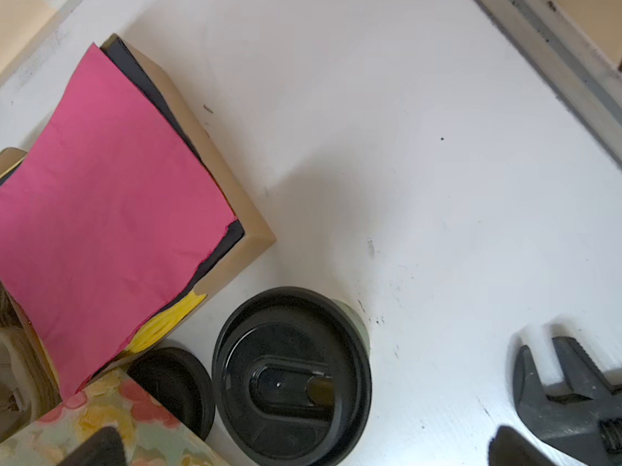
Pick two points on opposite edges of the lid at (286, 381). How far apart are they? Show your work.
Real size ~ 7.9 cm
Edges: (215, 390), (369, 372)
Size in pixels = sqrt((369 - 215)**2 + (390 - 372)**2) = 155 px
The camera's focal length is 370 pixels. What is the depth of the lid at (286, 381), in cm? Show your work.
Distance from the camera = focal length * real size / size in pixels = 370 * 7.9 / 155 = 18.9 cm
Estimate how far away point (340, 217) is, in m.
0.30
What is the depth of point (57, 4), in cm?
42.3
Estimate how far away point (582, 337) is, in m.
0.25
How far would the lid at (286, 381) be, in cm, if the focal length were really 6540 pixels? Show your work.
Distance from the camera = focal length * real size / size in pixels = 6540 * 7.9 / 155 = 333.3 cm
